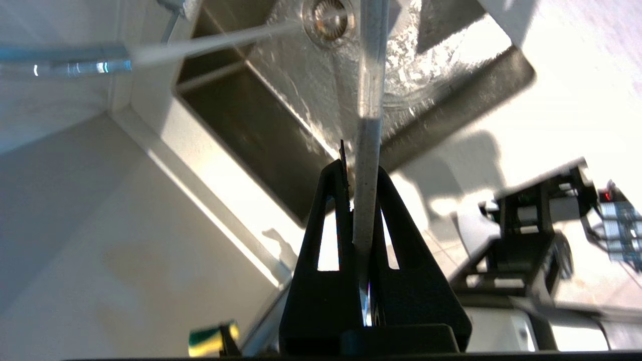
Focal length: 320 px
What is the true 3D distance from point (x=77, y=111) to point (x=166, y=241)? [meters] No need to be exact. about 0.34 meters
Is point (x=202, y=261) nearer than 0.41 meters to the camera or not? no
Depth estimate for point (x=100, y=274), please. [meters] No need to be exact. about 0.67 meters
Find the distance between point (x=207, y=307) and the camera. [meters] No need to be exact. about 0.76 meters
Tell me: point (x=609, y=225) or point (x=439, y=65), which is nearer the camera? point (x=439, y=65)
